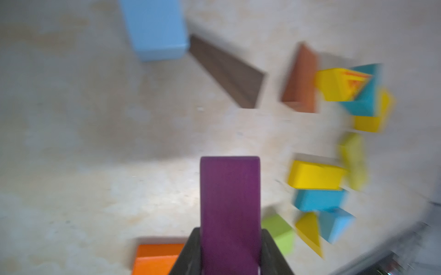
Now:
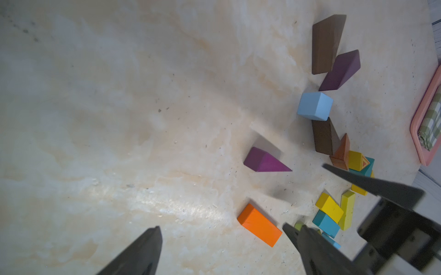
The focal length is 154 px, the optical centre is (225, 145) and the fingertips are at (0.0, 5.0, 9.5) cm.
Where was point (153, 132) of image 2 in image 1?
out of view
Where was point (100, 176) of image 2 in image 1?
out of view
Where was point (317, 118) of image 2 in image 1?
[175, 51]
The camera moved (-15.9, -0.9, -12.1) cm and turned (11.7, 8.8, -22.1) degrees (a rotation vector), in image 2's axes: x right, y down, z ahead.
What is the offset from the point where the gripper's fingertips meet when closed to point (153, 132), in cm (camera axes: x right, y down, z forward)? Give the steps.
Same point in image 1: out of view, so can't triangulate
Depth by eye ≈ 15.1 cm
Right of the camera = (x - centre x) · depth / focal length = (153 - 225) · 15.1 / 154 = -7.1 cm
Down from the camera = (y - centre y) · depth / focal length = (132 - 145) · 15.1 / 154 = -1.3 cm
From the fingertips = (right, down, depth) - fingertips = (-7.1, -1.3, 15.1) - (0.0, 5.0, 9.5) = (-7.1, -6.3, 5.6) cm
Between the fingers? no
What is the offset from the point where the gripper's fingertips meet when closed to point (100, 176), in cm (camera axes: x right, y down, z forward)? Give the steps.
Same point in image 1: out of view, so can't triangulate
Depth by eye ≈ 13.9 cm
Right of the camera ≈ -11.4 cm
Down from the camera ≈ 2.6 cm
From the fingertips = (right, down, depth) - fingertips = (-11.4, 2.6, 13.9) - (0.0, 5.0, 9.5) = (-11.4, -2.4, 4.4) cm
Between the fingers? no
